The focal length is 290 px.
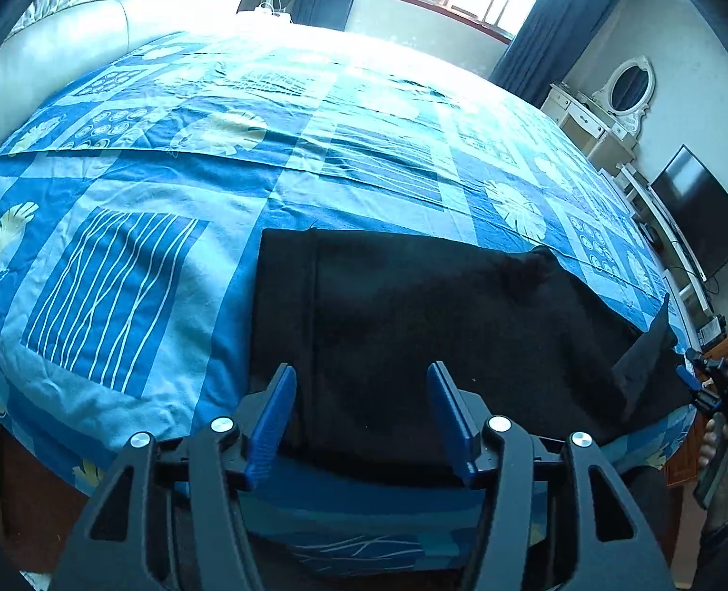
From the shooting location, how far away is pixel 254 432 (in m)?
0.07

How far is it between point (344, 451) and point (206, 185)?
26.7cm

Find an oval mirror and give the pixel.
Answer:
(629, 87)

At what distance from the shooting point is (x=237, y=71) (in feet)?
1.45

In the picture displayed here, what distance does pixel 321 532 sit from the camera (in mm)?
132

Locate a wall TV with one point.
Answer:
(695, 220)

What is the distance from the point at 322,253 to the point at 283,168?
15.1cm

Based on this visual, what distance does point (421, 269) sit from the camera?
0.21 meters

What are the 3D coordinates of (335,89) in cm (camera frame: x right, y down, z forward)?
(-5.5, -39.9, 46.5)

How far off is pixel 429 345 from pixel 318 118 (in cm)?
36.5

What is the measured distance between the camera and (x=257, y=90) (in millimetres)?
394

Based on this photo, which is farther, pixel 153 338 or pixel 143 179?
pixel 143 179

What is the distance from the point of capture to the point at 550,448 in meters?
0.07

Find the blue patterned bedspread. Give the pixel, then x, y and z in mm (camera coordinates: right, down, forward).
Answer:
(139,254), at (-183, -34, 186)

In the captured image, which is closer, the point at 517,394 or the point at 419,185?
the point at 517,394

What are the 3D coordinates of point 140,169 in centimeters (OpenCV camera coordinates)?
(-25.3, -14.2, 23.7)

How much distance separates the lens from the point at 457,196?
348 millimetres

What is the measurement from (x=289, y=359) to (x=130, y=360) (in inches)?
4.53

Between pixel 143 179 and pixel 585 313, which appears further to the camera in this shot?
pixel 585 313

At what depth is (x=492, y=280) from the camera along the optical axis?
0.24 metres
